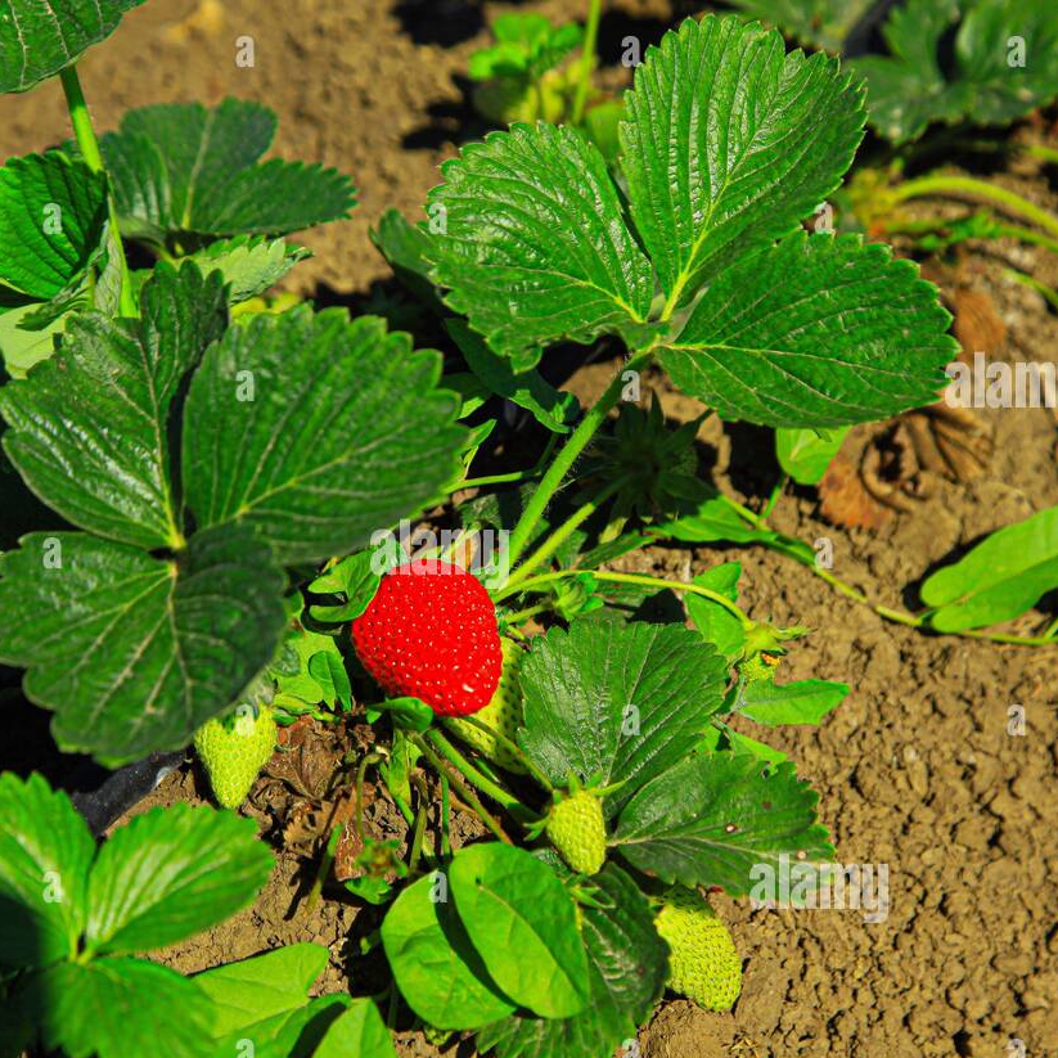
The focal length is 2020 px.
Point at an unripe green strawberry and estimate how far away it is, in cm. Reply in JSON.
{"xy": [496, 715], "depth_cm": 41.6}
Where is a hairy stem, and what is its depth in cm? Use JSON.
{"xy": [98, 165], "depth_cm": 38.5}
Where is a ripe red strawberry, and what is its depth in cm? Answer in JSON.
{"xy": [432, 638], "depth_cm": 39.0}
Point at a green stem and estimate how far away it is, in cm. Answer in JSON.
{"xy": [905, 615], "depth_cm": 48.0}
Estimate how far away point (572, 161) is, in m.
0.398
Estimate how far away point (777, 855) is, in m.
0.387
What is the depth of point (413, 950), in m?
0.385
